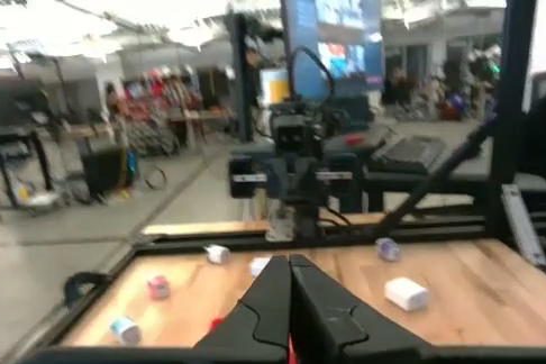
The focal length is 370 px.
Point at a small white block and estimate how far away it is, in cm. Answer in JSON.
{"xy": [405, 292], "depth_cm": 51.7}
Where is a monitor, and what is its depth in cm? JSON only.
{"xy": [330, 26], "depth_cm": 111.0}
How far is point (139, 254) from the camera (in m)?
0.78
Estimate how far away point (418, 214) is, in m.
0.82
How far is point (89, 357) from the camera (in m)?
0.03
